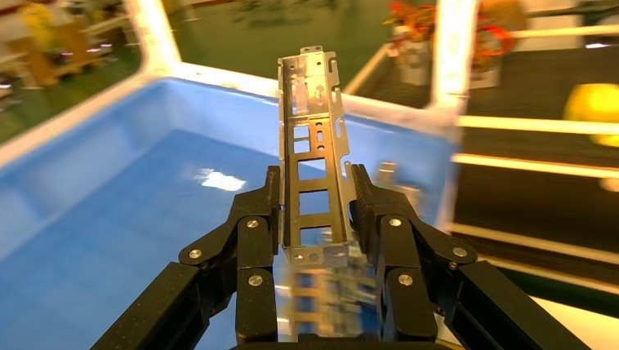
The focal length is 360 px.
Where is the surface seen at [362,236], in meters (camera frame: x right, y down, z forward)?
(0.020, 0.023, 0.136)

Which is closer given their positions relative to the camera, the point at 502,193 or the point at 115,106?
the point at 115,106

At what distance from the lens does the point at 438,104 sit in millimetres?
439

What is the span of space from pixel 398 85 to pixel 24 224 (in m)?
1.069

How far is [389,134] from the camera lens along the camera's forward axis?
1.132ft

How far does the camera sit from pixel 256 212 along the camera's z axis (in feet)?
0.421

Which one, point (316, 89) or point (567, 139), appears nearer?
point (316, 89)

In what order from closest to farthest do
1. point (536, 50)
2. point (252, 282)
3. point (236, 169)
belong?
point (252, 282), point (236, 169), point (536, 50)

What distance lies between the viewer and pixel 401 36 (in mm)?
1274

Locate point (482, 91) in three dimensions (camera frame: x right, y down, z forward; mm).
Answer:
(504, -244, 1055)

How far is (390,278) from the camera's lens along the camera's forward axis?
0.307 ft

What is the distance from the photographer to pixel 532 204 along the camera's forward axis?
1103 millimetres

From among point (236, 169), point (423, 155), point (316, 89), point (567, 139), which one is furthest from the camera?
point (567, 139)

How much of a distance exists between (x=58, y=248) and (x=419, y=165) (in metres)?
0.400

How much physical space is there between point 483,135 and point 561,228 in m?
0.388

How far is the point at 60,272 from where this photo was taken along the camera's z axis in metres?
0.366

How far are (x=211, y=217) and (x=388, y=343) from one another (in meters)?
0.375

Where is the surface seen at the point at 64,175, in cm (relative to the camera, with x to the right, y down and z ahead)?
(-32.0, 0.1, 44.8)

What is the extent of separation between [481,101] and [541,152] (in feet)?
0.757

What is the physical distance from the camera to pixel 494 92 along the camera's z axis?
40.99 inches

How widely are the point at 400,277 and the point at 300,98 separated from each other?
120 mm

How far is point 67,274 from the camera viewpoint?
1.193 feet

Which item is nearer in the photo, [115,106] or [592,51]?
[115,106]
